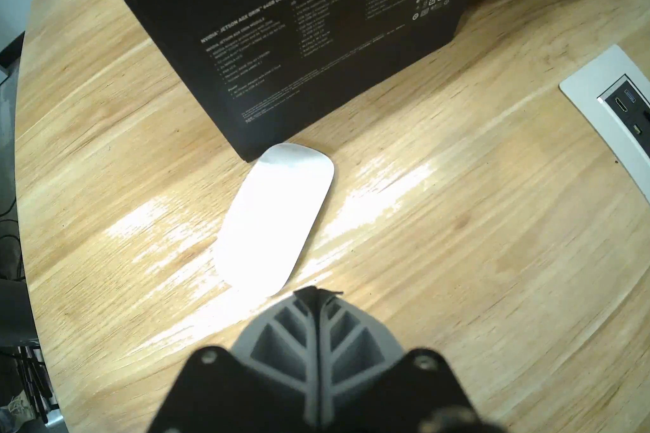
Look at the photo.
The black box — depth? Roughly is fine. Answer: About 14 centimetres.
How wide does the hand have to open to take the white mouse? Roughly is fine. Answer: About 6 centimetres.
Along its longest axis, how long is the white mouse? Roughly is fine. Answer: About 11 centimetres.
the depth at the white mouse? Roughly is fine. Answer: About 21 centimetres.
